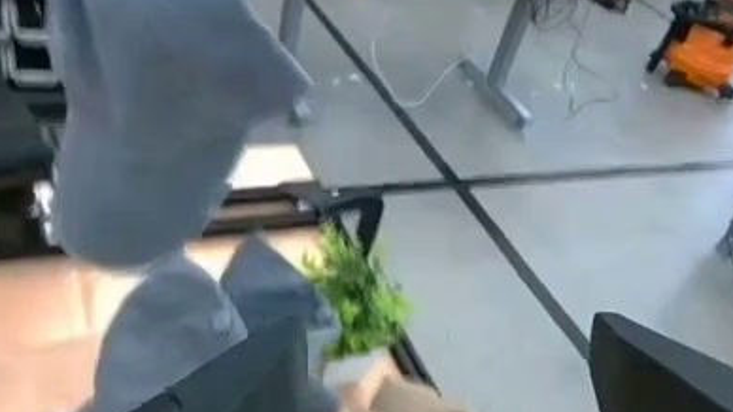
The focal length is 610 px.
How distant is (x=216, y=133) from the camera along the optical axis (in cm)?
27.0

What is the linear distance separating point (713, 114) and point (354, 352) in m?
4.076

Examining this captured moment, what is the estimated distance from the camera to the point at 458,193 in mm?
2532

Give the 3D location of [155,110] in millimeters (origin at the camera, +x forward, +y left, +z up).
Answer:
(262, 89, 40)

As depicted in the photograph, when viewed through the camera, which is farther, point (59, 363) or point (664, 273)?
point (664, 273)

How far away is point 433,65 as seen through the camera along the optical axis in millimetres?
3495

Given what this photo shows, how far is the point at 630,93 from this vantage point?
3.856 meters

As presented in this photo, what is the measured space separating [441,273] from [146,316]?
1.686 metres

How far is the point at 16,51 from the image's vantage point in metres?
2.102

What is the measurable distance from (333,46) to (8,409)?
305.5 centimetres

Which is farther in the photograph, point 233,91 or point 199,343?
point 199,343

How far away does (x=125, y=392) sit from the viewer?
459 millimetres

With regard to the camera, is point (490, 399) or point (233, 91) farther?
point (490, 399)

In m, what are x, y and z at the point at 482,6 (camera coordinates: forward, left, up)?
(4.465, -0.849, 1.442)

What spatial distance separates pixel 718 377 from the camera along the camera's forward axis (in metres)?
0.075

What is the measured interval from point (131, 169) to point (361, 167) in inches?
88.42

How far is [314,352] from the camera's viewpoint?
0.447 metres

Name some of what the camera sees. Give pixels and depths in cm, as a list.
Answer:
- small green plant (354, 299): 55.1 cm
- grey hat (148, 80): 25.4 cm
